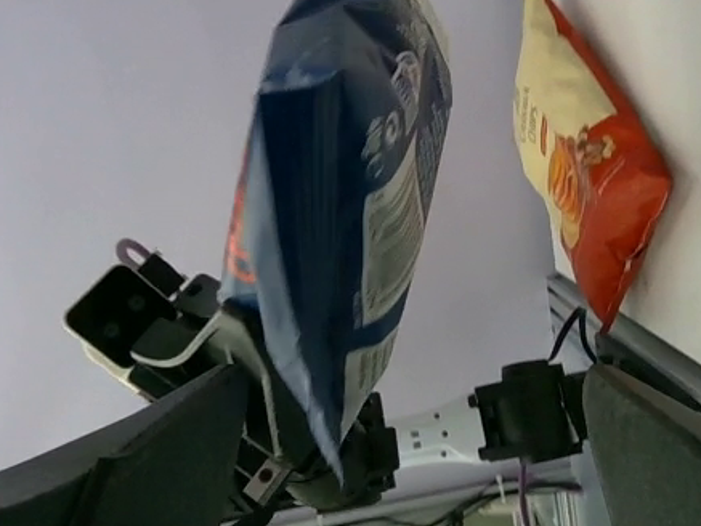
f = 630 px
Query: Could you tell me how far apart the spot at pixel column 549, row 4 and the spot at pixel column 510, row 7 really are?
A) 4 inches
B) 9 inches
Result: B) 9 inches
Query: What depth would a depth sensor at the camera report for the spot at pixel column 674, row 151?
A) 17 inches
B) 57 inches
C) 31 inches
Result: A) 17 inches
Query: Give me the depth of the spot at pixel column 510, row 7.
A) 17 inches
B) 31 inches
Result: B) 31 inches
Query: Determine whether the spot at pixel column 299, row 48 or the spot at pixel column 549, row 4 is closer to the camera.
A) the spot at pixel column 549, row 4
B) the spot at pixel column 299, row 48
Result: B) the spot at pixel column 299, row 48
Query: How far back from the lens is the spot at pixel column 626, row 79?
A) 19 inches
B) 12 inches
C) 8 inches
D) 5 inches
Result: A) 19 inches
